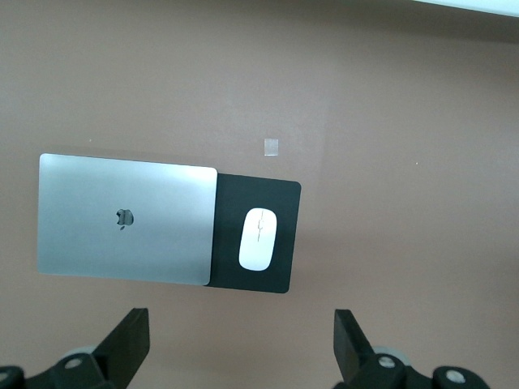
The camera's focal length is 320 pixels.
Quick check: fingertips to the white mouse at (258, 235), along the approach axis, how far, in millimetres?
Around 397 millimetres
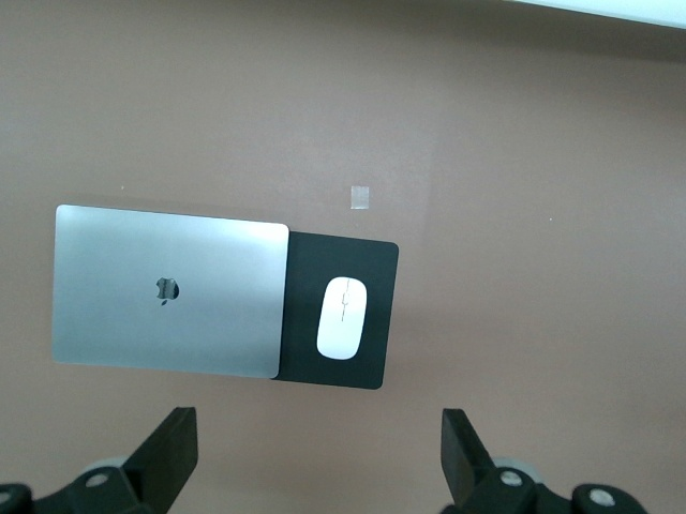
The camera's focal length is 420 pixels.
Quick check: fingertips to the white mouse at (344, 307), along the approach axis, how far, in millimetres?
Around 400 millimetres
